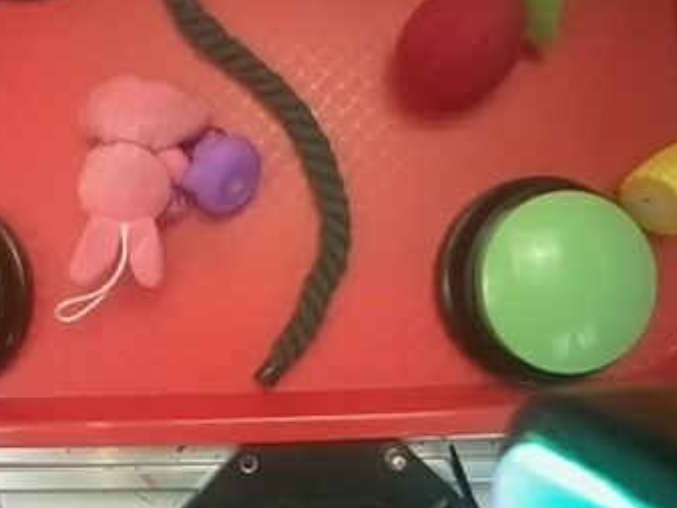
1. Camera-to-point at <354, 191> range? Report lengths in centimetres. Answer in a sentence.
The distance from the camera to the point at <354, 191> comes out to 29.0 cm.
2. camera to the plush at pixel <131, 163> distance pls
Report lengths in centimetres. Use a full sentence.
The picture puts the plush at pixel <131, 163> at a depth of 24.3 cm.
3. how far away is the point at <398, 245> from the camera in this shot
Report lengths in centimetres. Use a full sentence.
From the lens, the point at <398, 245> is about 29.2 cm away.
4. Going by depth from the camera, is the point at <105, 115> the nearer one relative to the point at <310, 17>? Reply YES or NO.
YES
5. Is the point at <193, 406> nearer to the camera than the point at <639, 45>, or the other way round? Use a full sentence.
Comparing the point at <639, 45> and the point at <193, 406>, the smaller distance from the camera belongs to the point at <193, 406>.
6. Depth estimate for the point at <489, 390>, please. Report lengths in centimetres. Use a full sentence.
The picture puts the point at <489, 390> at a depth of 28.9 cm.
